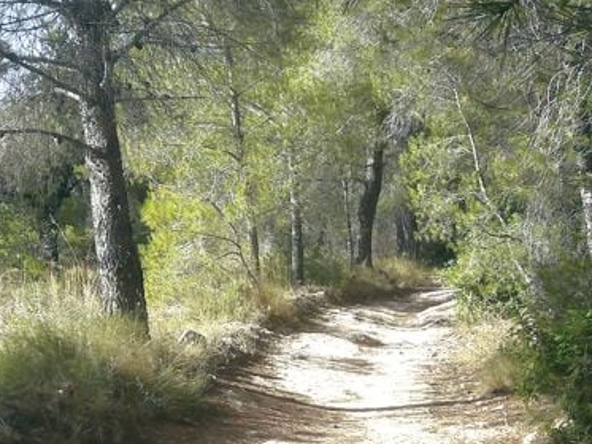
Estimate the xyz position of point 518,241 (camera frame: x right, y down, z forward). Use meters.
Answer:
(2.60, 0.24, 12.98)

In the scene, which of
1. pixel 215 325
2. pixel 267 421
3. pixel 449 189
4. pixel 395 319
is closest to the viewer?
pixel 267 421

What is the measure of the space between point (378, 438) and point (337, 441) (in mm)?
446

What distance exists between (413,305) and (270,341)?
35.9ft

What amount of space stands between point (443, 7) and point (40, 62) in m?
4.01

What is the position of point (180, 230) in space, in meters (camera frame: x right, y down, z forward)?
(-1.92, 0.15, 18.17)

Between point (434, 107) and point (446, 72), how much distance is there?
176cm

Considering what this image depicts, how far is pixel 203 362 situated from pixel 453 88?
4908 millimetres

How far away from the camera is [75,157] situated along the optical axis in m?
18.1

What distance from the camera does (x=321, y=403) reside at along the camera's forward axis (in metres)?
11.6

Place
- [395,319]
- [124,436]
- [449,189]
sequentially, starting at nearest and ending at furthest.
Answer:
[124,436] → [449,189] → [395,319]

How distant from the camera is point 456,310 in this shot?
18.2 m

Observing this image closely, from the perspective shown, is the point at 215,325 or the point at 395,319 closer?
the point at 215,325

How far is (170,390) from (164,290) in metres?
7.91

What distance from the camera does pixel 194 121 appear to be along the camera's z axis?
16.1 metres

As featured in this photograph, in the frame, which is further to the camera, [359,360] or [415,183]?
[415,183]

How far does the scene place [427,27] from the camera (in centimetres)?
912

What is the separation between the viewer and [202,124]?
17.2 metres

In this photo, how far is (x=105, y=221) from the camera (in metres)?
11.1

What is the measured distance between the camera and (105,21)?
1032cm

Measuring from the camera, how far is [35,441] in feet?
24.7

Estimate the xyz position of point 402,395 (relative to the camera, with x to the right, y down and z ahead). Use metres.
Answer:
(1.18, 1.94, 12.25)
